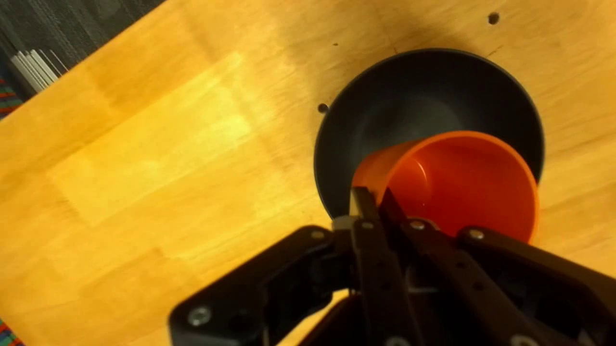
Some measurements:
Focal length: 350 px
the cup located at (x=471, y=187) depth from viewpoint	20 cm.
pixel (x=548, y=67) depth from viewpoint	30 cm.
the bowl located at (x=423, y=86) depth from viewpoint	30 cm.
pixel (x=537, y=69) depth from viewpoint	30 cm.
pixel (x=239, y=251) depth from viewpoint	40 cm.
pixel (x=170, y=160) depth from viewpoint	38 cm.
